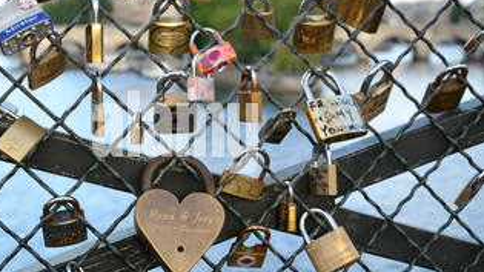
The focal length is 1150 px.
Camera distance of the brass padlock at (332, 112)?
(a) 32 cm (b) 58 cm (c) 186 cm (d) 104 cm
(d) 104 cm
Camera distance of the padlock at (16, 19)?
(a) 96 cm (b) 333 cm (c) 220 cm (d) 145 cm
(a) 96 cm
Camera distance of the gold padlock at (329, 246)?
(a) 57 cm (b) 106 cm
(b) 106 cm
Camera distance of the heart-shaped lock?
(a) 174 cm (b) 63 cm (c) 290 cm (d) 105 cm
(d) 105 cm
